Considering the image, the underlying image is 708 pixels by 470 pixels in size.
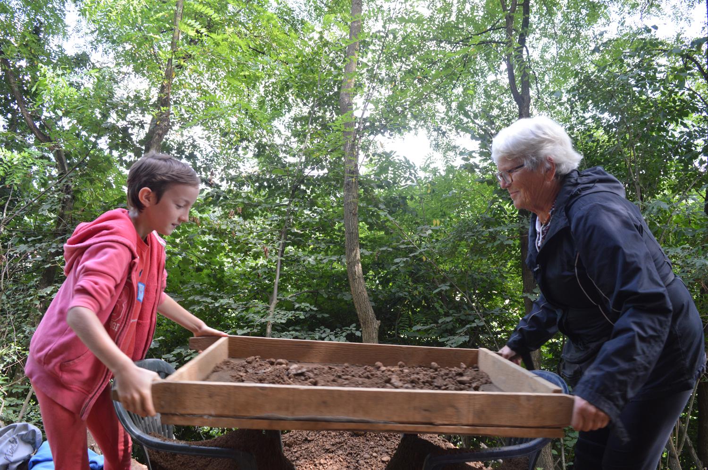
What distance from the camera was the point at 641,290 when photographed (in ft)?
4.34

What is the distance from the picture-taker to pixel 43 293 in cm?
479

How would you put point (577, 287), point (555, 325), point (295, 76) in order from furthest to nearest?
point (295, 76) → point (555, 325) → point (577, 287)

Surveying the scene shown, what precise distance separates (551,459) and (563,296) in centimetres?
289

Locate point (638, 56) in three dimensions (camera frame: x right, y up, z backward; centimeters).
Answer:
(232, 145, -404)

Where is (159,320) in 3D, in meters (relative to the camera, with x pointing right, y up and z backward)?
(-1.99, -0.87, -5.05)

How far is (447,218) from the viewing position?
498 cm

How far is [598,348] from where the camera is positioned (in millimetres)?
1689

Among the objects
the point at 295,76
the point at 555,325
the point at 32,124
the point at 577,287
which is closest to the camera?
the point at 577,287

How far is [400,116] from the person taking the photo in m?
4.11

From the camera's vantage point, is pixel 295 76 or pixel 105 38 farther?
pixel 105 38

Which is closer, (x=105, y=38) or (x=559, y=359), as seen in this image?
(x=559, y=359)

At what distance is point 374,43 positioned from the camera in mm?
4434

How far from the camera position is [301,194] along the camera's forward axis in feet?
15.4

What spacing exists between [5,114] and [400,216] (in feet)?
22.6

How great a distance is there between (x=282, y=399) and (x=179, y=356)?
404cm

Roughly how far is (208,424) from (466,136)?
161 inches

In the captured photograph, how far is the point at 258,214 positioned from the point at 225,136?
3.03ft

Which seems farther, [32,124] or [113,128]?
[32,124]

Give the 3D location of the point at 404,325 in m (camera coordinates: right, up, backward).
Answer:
(0.49, -0.89, -4.88)

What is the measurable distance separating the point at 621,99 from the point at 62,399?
14.3 ft

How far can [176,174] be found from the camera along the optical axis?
183 centimetres

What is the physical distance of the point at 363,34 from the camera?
12.8 ft
